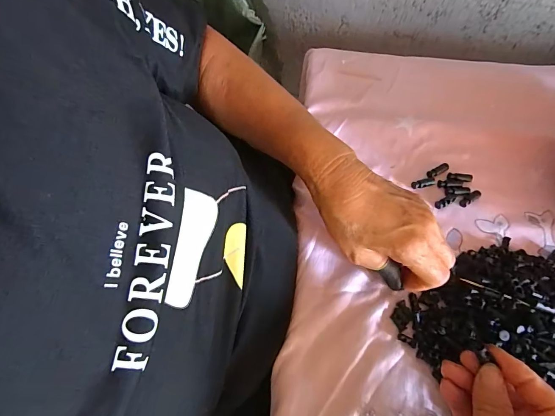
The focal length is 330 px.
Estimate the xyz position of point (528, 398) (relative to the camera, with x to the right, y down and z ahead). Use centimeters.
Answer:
(16.2, 12.4, 21.4)

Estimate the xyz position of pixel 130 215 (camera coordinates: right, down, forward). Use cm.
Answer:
(-8.7, 0.5, 19.3)

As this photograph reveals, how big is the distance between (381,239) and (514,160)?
25.0 cm

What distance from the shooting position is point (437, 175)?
373 mm

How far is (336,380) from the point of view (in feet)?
0.903

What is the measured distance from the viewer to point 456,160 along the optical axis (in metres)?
0.390

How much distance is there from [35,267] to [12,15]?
12.4 cm

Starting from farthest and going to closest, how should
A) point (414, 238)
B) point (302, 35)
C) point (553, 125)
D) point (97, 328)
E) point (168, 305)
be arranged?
1. point (302, 35)
2. point (553, 125)
3. point (414, 238)
4. point (168, 305)
5. point (97, 328)

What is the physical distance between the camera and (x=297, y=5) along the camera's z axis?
2.243 ft

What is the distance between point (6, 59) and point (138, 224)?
10.0 centimetres

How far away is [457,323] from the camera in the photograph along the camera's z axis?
0.951ft

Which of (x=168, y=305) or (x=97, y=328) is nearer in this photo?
(x=97, y=328)

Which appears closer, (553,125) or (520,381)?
(520,381)

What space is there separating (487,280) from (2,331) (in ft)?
1.167

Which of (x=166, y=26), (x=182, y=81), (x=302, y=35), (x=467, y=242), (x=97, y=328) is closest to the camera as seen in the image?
(x=97, y=328)

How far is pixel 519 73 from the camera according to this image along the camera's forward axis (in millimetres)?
479

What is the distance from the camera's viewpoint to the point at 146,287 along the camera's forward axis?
0.625 ft

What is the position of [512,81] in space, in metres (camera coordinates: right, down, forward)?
(0.314, -0.168, 0.460)

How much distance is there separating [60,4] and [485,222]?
400 millimetres

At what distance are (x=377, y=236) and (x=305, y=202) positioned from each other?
4.26 inches

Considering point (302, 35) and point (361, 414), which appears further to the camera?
point (302, 35)

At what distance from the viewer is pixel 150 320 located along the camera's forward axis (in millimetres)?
189

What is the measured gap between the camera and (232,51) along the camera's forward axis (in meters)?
0.339
